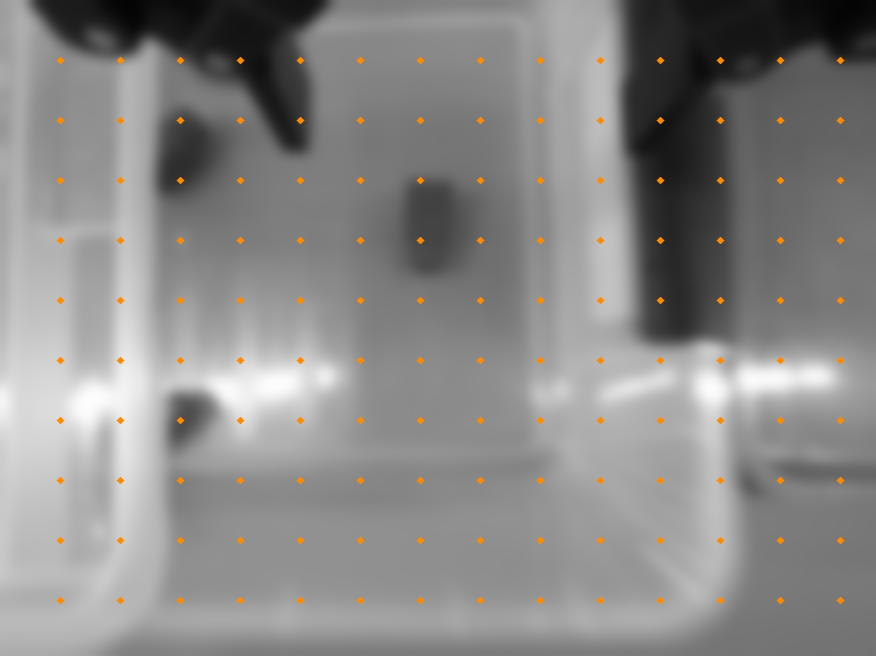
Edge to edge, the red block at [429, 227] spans 3.3cm.
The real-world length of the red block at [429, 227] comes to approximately 6.0cm.
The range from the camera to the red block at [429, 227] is 33.2cm.
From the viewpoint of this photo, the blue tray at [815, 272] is 35.8cm away.
